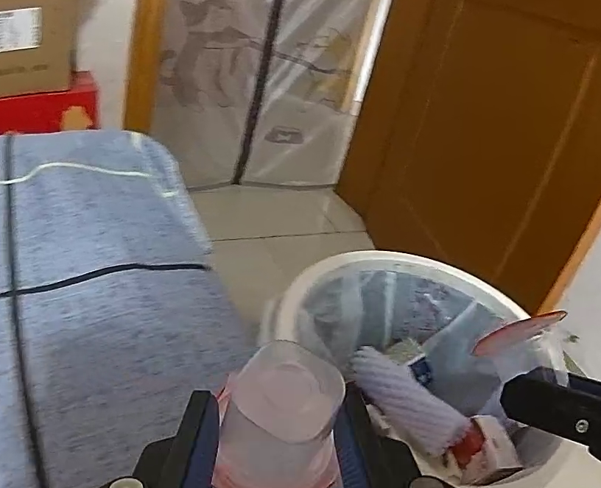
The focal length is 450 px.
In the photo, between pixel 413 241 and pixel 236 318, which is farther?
pixel 413 241

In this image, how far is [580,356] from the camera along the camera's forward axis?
3.477 feet

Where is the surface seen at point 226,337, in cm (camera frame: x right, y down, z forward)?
(-4.6, 5.8, 27.6)

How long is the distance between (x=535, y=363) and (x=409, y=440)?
6.51 inches

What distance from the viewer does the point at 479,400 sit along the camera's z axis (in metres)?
0.380

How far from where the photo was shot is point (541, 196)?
2.556 ft

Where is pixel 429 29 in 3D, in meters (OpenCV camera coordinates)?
(0.381, -0.636, 1.194)

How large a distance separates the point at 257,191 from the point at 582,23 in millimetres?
1188

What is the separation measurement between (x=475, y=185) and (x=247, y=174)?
0.837 meters

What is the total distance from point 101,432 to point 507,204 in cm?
88.5

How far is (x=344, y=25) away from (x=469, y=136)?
63.5 cm

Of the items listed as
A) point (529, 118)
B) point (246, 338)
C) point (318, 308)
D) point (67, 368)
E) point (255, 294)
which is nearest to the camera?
point (67, 368)

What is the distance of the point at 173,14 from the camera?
112.0cm

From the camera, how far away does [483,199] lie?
960mm

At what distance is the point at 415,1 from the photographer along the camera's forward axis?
1.246 metres

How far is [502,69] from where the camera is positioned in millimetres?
898

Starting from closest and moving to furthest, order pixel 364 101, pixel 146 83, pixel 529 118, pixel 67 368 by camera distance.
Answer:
pixel 67 368, pixel 529 118, pixel 146 83, pixel 364 101

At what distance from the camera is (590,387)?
0.535 feet

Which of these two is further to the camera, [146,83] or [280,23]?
[280,23]

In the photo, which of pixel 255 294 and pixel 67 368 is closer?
pixel 67 368

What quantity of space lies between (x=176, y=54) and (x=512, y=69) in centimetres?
89.6

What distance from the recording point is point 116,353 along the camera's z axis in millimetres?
238

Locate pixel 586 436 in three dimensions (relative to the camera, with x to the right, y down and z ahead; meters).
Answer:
(0.105, 0.066, 0.129)
